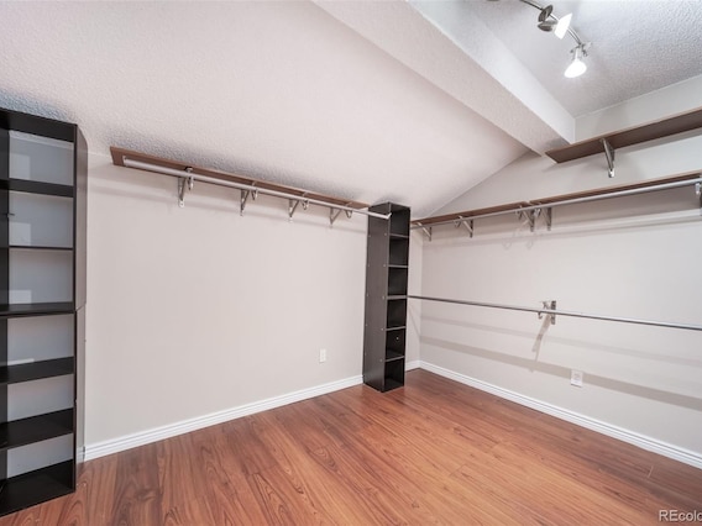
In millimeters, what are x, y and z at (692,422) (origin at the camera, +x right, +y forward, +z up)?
(2189, 1906, -1029)

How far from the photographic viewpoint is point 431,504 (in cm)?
151

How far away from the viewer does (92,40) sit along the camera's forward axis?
1.23m

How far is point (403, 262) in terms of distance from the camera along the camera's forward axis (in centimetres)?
311

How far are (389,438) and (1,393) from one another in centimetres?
226

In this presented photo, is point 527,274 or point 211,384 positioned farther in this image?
point 527,274

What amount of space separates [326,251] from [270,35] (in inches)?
67.4

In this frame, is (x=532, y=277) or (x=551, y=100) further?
(x=532, y=277)

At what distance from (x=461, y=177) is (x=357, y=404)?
7.92ft

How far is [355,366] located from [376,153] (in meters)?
2.10

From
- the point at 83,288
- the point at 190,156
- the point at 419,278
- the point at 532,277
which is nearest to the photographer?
the point at 83,288

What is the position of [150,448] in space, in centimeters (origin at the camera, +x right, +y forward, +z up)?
(-132, 185, -122)

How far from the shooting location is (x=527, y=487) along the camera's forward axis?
1666mm

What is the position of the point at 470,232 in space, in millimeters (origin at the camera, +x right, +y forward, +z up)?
(1270, 3115, 322)

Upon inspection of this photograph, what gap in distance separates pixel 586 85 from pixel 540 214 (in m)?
1.00

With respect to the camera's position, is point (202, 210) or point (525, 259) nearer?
point (202, 210)

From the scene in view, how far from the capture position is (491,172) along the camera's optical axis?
9.73 ft

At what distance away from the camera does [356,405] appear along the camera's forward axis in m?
2.56

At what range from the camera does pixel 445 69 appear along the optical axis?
1.50 m

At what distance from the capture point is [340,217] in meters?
2.84

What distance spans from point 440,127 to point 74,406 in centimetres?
285

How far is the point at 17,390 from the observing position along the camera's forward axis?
4.93 ft

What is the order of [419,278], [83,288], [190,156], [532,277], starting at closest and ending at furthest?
[83,288] < [190,156] < [532,277] < [419,278]
